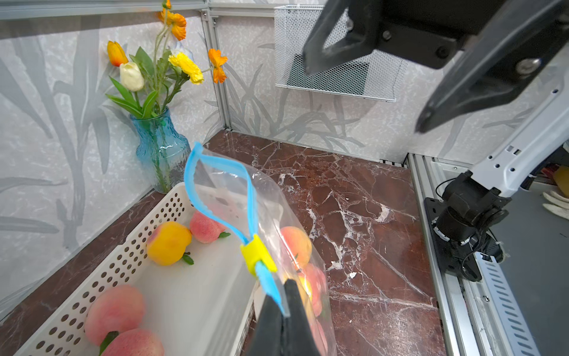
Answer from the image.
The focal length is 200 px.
Prompt: From the viewpoint of this shot, is pixel (x=136, y=291) under 9 inches away? True or false?
Response: False.

Prompt: How far is pixel (x=286, y=173) away from pixel (x=249, y=327)? A rough figure will do.
Response: About 15 inches.

Prompt: the depth at pixel (x=334, y=273)? A rough figure will do.
Response: About 16 inches.

Prompt: Could you estimate how far pixel (x=71, y=137) is from the camera? A rough figure will do.
Response: About 16 inches.

Prompt: Estimate the distance between the camera and pixel (x=286, y=173). A rough figure will do.
Response: About 25 inches.

